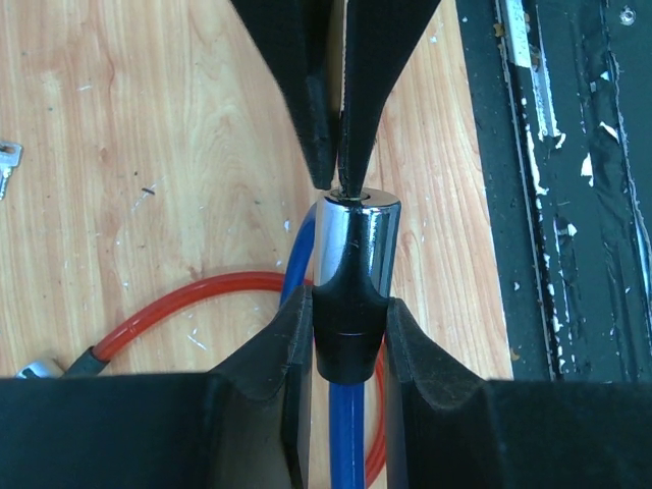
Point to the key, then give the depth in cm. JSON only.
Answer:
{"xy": [6, 157], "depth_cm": 32.6}

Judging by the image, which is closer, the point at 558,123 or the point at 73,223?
the point at 558,123

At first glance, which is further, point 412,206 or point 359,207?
point 412,206

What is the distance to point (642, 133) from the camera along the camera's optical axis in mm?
278

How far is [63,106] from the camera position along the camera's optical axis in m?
0.33

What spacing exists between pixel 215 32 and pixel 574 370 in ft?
1.11

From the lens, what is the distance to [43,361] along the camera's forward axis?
12.05 inches

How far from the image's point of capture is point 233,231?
1.011 feet

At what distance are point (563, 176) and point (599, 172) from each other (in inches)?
0.93

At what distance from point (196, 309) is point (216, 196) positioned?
0.08 meters

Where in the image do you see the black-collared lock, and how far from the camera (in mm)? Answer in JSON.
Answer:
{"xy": [356, 267], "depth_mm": 120}

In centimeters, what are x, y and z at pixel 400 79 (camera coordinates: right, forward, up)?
(5.2, 30.0, 11.3)

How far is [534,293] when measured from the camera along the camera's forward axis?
11.34 inches

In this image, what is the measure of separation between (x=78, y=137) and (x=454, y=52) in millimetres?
271

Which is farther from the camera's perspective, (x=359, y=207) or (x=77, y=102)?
(x=77, y=102)

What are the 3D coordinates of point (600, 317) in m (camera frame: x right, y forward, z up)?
(0.183, 0.278, -0.048)

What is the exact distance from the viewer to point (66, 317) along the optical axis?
318 mm

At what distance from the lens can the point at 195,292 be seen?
0.987ft

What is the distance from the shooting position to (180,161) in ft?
1.03
